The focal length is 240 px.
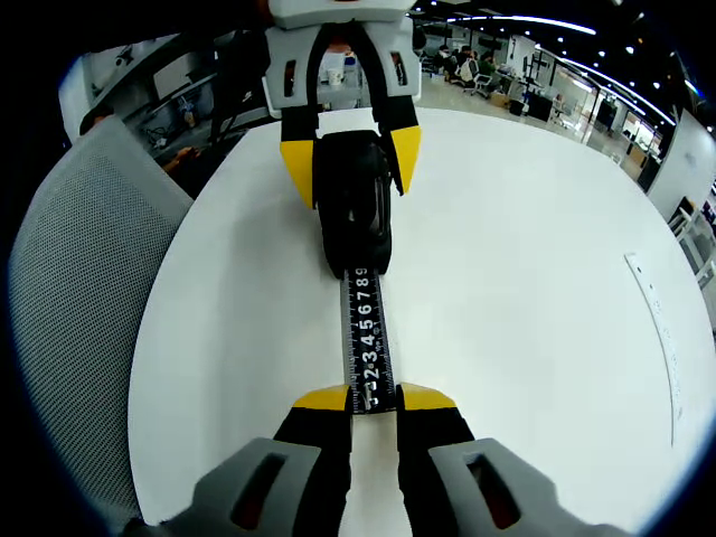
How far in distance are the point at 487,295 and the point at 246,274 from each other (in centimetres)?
18.9

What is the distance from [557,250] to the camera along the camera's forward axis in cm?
18.4

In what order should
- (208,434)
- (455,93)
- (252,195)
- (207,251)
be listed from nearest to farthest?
(208,434), (207,251), (252,195), (455,93)

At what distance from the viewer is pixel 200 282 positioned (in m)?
0.176

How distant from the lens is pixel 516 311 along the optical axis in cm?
15.0

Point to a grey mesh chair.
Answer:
[91,257]

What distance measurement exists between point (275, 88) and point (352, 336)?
0.162 metres

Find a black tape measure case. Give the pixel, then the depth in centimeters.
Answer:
[355, 201], 13.7 centimeters

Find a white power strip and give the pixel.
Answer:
[660,329]

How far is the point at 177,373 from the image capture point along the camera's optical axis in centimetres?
12.8

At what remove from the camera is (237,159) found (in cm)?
31.4

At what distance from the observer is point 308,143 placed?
0.130 m

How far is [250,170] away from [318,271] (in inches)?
8.63

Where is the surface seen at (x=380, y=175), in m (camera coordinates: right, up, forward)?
(0.009, 0.059, 0.132)

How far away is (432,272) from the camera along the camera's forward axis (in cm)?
17.3

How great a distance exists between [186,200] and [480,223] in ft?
1.207

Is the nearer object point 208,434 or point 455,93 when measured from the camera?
point 208,434

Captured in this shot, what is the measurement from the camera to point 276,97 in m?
0.110

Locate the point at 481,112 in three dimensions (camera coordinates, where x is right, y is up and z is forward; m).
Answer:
(1.673, 2.351, 2.556)
